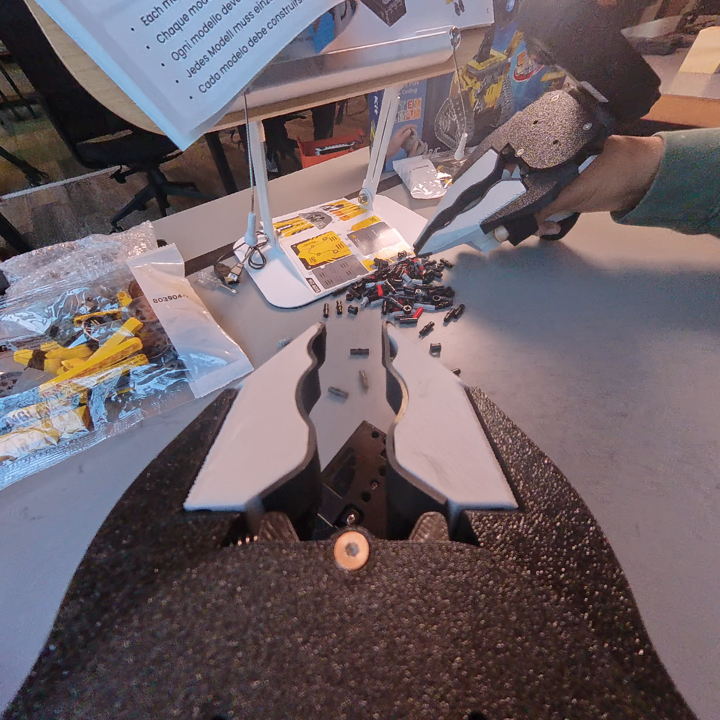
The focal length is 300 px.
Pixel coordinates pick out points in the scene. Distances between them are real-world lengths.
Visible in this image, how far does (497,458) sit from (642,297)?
309 mm

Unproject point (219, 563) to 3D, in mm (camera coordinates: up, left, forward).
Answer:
(-34, 23, 50)

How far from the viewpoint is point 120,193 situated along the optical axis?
2390 mm

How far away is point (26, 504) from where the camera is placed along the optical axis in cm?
19.2

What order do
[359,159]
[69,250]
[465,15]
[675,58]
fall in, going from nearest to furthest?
[465,15] < [69,250] < [359,159] < [675,58]

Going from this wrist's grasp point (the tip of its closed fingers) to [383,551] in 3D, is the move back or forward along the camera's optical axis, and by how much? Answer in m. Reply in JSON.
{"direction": "back", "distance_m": 0.100}

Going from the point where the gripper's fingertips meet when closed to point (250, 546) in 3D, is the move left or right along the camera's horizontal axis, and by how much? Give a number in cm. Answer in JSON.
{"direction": "left", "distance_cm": 1.9}

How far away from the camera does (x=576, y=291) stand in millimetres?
285

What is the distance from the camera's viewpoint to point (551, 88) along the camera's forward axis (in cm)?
49.0

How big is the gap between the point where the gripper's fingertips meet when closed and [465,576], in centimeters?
11.6

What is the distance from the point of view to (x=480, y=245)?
11.61 inches

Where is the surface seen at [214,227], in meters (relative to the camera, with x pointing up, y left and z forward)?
(0.184, 0.203, 0.420)

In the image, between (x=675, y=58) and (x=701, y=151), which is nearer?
(x=701, y=151)

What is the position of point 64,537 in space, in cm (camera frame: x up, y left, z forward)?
(-10.5, 17.5, 17.8)

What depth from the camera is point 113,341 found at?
238mm

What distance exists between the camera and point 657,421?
0.199 metres

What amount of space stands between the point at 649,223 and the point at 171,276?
450mm

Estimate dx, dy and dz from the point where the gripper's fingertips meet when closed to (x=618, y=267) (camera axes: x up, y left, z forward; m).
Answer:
(0.078, -0.258, 0.149)

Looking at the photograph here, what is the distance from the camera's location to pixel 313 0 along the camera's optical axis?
14.3 cm

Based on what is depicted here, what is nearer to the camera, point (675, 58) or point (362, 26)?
point (362, 26)

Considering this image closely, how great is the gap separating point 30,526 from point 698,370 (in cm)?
45.8

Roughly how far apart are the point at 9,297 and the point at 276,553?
1.181ft

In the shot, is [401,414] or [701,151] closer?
[401,414]

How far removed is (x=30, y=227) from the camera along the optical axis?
209.9 cm

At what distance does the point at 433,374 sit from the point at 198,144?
3.906 meters

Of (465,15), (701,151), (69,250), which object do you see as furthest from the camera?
(69,250)

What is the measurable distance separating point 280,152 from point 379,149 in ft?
7.722
